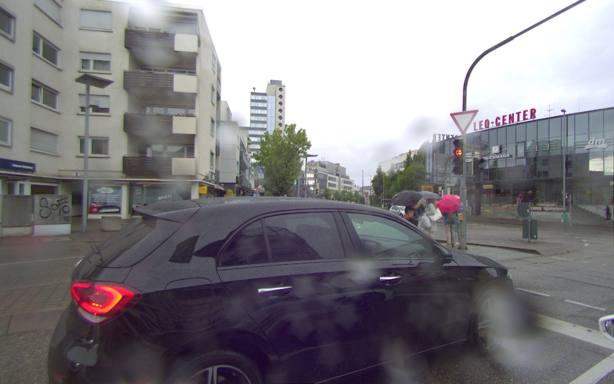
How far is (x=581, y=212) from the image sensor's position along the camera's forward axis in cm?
3743

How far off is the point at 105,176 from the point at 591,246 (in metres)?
26.1

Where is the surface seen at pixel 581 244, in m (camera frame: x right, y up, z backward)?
(10.62, -1.88, -12.29)

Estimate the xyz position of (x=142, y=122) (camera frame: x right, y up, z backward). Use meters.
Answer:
(-12.45, 5.16, -23.54)

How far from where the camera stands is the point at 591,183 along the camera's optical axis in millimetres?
38259

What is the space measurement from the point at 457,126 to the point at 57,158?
24053mm

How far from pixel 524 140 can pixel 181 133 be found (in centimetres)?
4018

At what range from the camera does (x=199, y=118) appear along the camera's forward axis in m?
22.7

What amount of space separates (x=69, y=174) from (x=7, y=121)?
15.9 feet

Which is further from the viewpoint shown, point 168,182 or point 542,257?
point 168,182

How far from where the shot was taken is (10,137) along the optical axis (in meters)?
17.0

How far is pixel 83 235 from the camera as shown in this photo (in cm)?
1298

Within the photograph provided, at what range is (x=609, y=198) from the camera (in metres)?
37.1

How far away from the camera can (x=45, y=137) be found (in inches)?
785

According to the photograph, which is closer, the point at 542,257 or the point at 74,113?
the point at 542,257

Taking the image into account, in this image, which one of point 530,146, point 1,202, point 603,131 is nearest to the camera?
point 1,202

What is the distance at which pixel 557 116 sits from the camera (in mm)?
36820

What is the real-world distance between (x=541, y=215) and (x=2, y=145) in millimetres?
49076

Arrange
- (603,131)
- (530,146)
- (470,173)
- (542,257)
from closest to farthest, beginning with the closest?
(542,257), (470,173), (603,131), (530,146)

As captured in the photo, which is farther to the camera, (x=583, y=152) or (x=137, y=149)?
(x=583, y=152)

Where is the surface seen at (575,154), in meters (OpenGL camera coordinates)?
(30.09, 4.30, -35.54)

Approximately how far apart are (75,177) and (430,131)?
22731 mm

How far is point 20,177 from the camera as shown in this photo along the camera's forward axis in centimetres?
1767
